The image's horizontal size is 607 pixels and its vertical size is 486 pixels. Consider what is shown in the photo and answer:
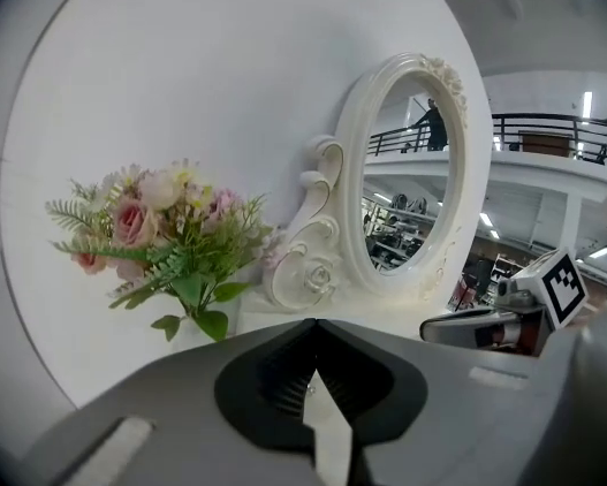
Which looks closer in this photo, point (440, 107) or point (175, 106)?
point (175, 106)

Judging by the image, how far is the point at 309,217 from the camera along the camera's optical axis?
0.938 feet

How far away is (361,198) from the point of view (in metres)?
0.295

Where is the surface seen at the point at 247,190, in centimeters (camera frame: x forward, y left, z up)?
(26.2, 8.9, 8.2)

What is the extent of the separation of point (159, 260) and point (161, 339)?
260 millimetres

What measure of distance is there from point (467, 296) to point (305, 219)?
4632 millimetres

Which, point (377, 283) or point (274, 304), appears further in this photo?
point (377, 283)

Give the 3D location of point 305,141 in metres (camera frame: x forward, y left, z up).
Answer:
(0.270, -0.003, 0.174)

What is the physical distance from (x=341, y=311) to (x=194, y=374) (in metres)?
0.376

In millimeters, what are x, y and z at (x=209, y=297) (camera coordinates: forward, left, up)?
(227, 135, -78)

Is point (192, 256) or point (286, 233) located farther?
point (286, 233)

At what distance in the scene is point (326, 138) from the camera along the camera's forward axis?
24.8 cm

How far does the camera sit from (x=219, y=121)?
0.701ft

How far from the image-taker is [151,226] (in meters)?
0.102

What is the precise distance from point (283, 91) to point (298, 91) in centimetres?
2.7

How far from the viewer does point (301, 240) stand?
0.293 metres

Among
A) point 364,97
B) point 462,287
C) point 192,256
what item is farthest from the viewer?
point 462,287

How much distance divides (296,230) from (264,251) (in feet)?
0.261

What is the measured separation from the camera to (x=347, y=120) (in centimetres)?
25.5

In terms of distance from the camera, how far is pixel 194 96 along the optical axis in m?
0.186

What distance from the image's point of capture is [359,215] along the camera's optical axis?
30.7 cm

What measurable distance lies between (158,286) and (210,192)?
0.098m

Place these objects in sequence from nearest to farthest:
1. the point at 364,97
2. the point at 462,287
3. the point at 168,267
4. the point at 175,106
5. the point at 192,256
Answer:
the point at 168,267, the point at 192,256, the point at 175,106, the point at 364,97, the point at 462,287
